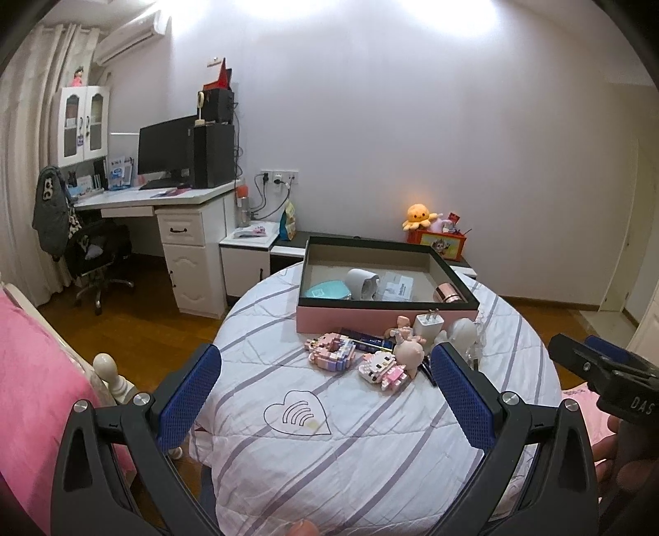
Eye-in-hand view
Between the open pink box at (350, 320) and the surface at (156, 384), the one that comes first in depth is the open pink box at (350, 320).
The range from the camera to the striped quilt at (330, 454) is 0.19 m.
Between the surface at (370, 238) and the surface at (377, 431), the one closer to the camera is the surface at (377, 431).
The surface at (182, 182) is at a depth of 1.35 m.
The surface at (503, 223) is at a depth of 1.46 m.
